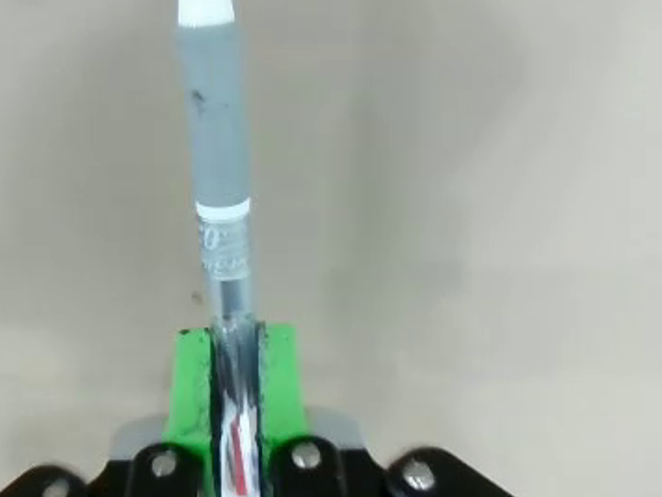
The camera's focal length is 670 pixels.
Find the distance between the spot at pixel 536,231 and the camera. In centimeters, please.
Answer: Roughly 19.1 centimeters.
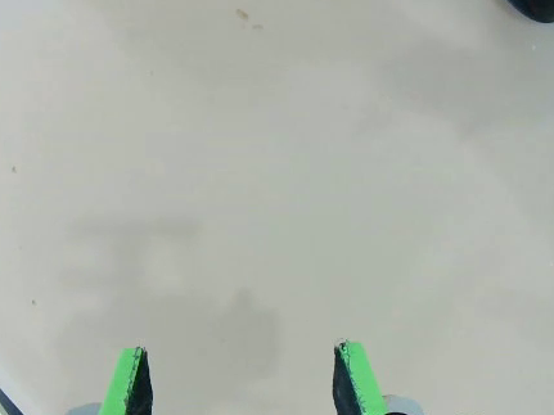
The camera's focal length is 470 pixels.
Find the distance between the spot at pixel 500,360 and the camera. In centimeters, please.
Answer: Roughly 31.9 centimeters.
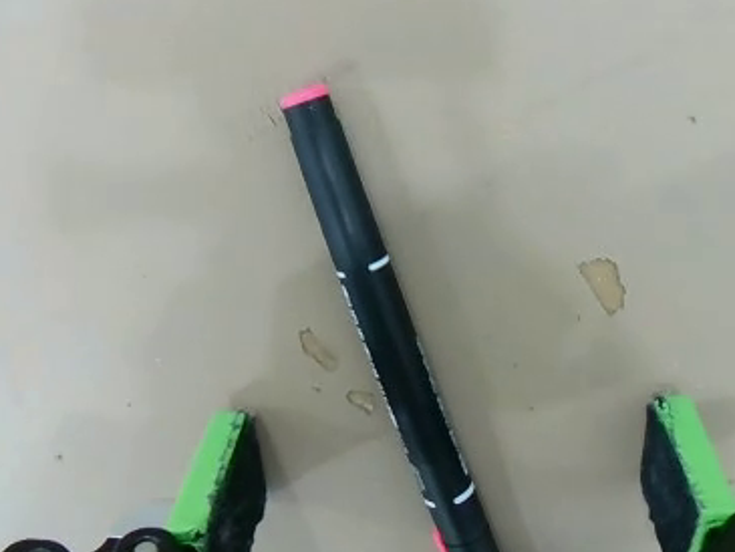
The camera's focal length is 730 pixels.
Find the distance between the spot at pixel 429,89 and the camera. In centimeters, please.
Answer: Roughly 12.7 centimeters.
